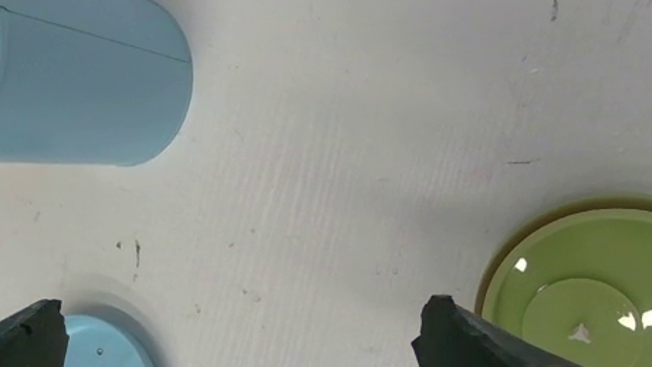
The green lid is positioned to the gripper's right.
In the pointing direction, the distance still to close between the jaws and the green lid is 60 mm.
